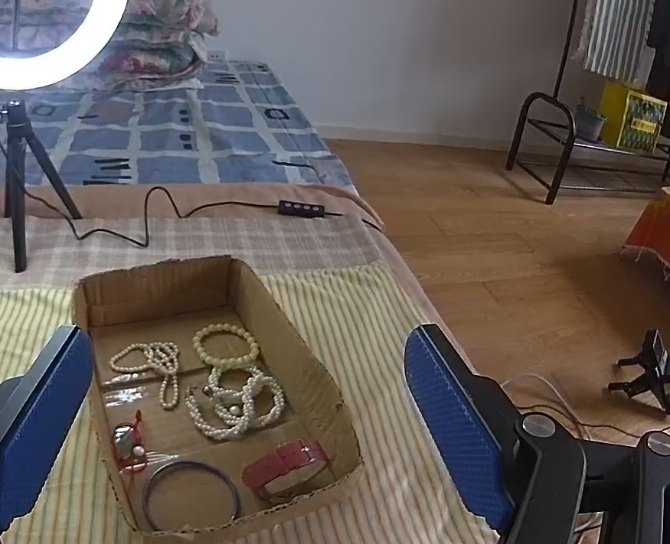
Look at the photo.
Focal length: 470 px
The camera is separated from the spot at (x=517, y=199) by 5.6 ft.
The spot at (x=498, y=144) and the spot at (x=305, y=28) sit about 3.6 ft from each other.
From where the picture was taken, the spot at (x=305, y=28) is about 5.2 ft away.
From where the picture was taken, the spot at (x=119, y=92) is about 3.5 ft away.
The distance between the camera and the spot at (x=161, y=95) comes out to 3.6 ft.
